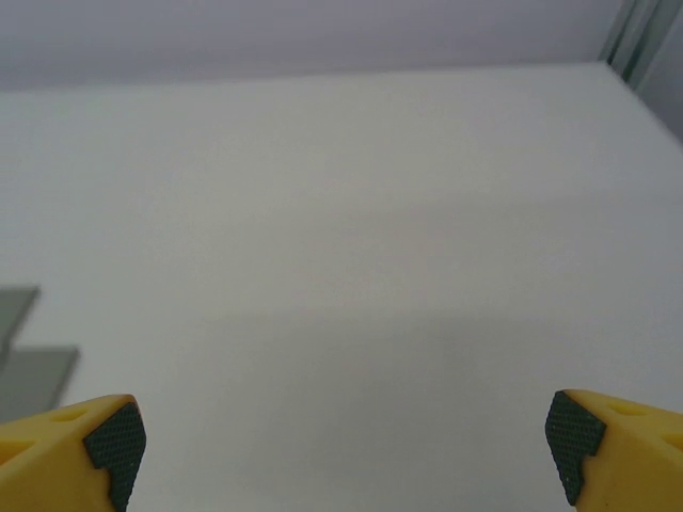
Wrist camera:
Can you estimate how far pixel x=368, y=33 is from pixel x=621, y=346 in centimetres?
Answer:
Somewhere around 32.9 cm.
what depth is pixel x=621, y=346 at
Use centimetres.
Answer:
Its depth is about 21.0 cm.
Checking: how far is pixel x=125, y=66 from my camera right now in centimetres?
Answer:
Around 41.0 cm.
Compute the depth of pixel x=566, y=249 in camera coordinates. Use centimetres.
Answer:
The depth is 25.3 cm.
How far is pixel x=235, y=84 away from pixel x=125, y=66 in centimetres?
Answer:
My estimate is 11.7 cm.
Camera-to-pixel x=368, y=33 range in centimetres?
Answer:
Roughly 38.5 cm from the viewpoint.
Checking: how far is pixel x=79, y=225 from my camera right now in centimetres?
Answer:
Estimated at 27.9 cm.
